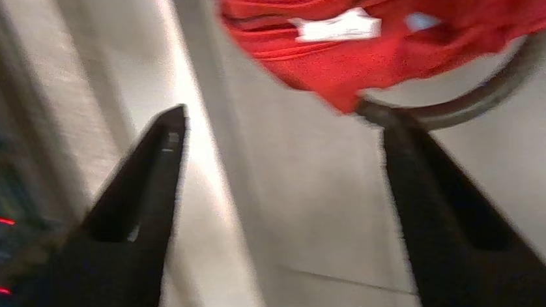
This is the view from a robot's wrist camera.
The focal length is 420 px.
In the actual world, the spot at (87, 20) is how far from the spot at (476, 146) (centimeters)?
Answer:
55.5 cm.
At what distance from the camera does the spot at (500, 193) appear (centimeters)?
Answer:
64.7 cm.
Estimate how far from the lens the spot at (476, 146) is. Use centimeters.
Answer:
62.5 cm.
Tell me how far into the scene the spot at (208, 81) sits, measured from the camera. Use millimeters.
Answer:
712 mm.
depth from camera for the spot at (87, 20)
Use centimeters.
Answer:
49.7 cm.
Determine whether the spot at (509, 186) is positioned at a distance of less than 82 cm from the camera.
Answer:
Yes.
